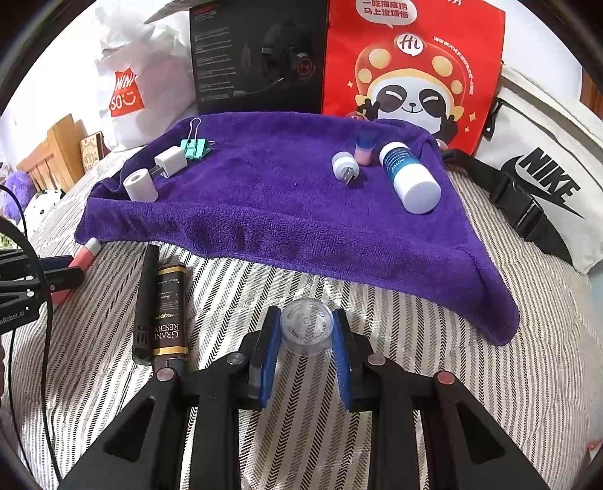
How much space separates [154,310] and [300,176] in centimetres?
16.6

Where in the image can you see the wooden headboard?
[49, 158]

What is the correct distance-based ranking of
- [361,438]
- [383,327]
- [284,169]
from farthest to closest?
1. [284,169]
2. [383,327]
3. [361,438]

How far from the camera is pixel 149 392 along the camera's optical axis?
0.171 ft

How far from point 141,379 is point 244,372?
83mm

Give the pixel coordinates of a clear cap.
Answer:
(307,326)

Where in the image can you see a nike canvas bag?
(543, 173)

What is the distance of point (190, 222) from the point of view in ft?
0.42

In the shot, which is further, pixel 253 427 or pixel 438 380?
pixel 253 427

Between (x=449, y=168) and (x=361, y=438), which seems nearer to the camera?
(x=361, y=438)

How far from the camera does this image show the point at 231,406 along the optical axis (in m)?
0.06

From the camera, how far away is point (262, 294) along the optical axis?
0.14 m

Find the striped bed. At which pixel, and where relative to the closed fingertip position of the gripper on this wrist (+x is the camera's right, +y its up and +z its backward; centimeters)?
(433, 339), offset (7.4, -1.3, 1.4)

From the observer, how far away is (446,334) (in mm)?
116

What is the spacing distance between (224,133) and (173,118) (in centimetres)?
13.6

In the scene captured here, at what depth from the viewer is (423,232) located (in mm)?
167

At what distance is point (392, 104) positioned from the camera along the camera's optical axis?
0.759 ft

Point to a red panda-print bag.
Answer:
(411,64)

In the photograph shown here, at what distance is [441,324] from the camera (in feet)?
0.40

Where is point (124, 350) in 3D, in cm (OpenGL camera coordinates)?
(-11.5, -6.0, -10.3)

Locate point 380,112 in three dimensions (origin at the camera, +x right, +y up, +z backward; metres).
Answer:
(0.093, 0.183, -0.243)

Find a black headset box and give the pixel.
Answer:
(260, 57)

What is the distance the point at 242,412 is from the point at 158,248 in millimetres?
121
